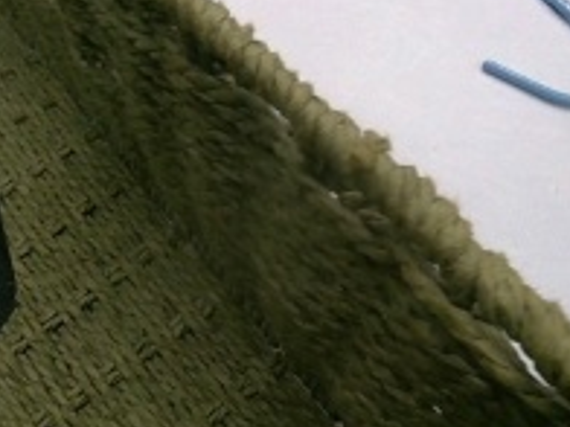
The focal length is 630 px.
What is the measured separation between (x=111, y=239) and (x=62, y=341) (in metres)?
0.04

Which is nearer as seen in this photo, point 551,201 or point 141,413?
point 141,413

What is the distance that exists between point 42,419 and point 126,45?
0.11 metres

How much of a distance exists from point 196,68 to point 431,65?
0.17m

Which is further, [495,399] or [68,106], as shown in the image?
[68,106]

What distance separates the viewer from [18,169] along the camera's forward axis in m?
0.21

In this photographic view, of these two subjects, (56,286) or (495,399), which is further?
(56,286)

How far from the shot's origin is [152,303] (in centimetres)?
19.3

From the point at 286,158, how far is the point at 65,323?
0.12 m

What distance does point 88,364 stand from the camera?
0.18 metres

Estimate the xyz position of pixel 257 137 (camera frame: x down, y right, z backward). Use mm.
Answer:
(-12, -4, -103)

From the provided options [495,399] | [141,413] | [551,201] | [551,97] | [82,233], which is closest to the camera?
[495,399]

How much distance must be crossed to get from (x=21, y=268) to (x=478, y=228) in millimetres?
151

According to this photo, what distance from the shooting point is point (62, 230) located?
0.20m

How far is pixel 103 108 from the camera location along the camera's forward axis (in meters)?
0.20

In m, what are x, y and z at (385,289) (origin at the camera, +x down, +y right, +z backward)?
(0.011, 0.015, -0.093)

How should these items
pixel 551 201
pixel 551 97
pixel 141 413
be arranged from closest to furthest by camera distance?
pixel 141 413
pixel 551 201
pixel 551 97

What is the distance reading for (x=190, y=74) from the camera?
0.11m

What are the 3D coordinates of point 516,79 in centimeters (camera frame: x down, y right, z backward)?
(-5.4, 9.3, -25.5)

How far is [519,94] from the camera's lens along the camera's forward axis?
25.4cm

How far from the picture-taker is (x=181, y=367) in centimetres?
18.3

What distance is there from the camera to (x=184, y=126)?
0.422 ft
